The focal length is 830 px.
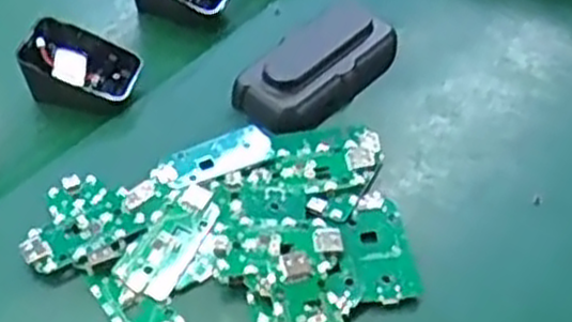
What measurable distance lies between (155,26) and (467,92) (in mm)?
211

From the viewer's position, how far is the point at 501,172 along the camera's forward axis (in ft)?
1.53

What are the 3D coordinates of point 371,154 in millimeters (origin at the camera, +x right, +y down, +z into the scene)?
(46, -3, 452)

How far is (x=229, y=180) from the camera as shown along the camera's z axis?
1.455 ft

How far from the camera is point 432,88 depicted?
509 mm

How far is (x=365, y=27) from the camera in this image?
505 millimetres

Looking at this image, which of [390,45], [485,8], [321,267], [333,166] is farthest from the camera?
[485,8]

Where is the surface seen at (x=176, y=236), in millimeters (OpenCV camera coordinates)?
(-56, 39, 421)

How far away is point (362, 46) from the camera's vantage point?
500 mm

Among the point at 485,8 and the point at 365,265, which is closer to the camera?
the point at 365,265

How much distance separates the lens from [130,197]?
1.424 feet

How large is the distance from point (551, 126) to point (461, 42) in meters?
0.09

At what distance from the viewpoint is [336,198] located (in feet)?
1.44

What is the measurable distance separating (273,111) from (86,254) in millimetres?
135

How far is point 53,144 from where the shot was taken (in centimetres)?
48.5

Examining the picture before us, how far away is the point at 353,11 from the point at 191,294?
215mm

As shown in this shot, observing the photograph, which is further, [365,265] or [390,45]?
[390,45]

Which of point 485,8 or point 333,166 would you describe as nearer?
point 333,166

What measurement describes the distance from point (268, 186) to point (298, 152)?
0.094ft

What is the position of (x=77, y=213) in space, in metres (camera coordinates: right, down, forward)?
(-0.109, 0.027, 0.427)

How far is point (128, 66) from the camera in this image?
20.06 inches

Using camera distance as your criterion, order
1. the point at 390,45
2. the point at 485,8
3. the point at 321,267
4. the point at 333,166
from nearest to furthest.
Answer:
1. the point at 321,267
2. the point at 333,166
3. the point at 390,45
4. the point at 485,8

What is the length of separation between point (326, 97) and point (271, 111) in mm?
34
